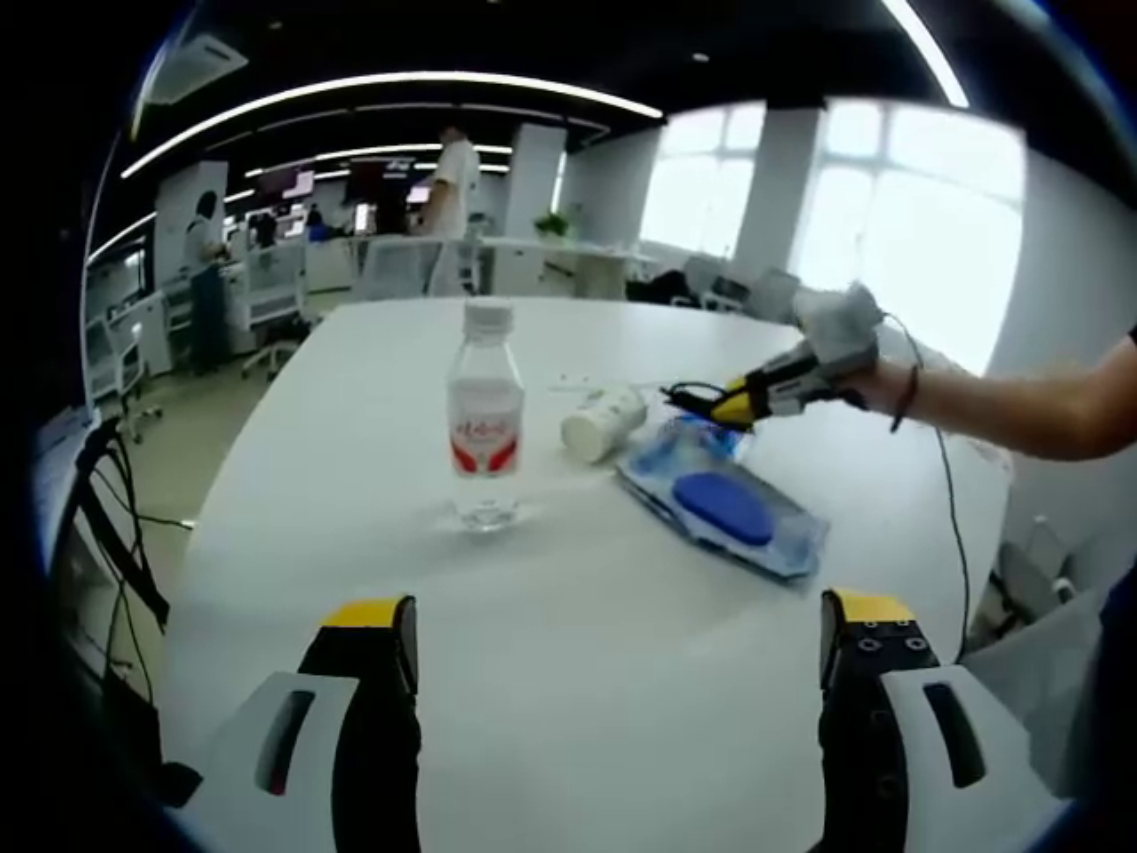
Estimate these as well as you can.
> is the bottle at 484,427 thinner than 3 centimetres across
no
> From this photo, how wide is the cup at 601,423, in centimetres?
5.7 centimetres
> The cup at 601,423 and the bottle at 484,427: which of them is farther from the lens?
the cup
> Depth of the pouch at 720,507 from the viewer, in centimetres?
34.6 centimetres
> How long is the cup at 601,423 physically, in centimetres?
10.5 centimetres
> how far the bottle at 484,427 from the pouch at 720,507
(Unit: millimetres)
231 millimetres
